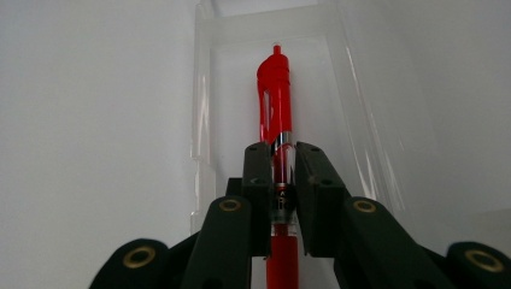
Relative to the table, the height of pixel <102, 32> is 0 millimetres.
